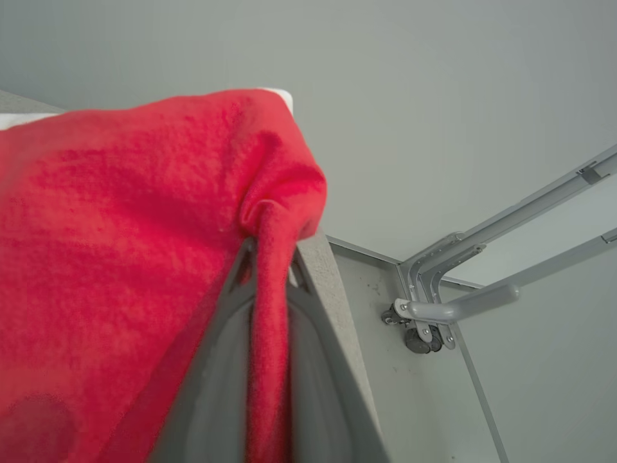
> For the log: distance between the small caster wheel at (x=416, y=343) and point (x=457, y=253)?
Roughly 24.0 cm.
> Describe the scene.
A gripper with grey fingers is at a red cloth, which covers much of the left side of the view. The cloth is by the edge of a pale surface, with a plain grey-green wall or panel behind it. To the right, a metal frame with wheels stands on the floor.
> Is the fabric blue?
No, it's red.
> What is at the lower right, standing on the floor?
A metal frame with caster wheels
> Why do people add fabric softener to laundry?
To make clothes feel softer
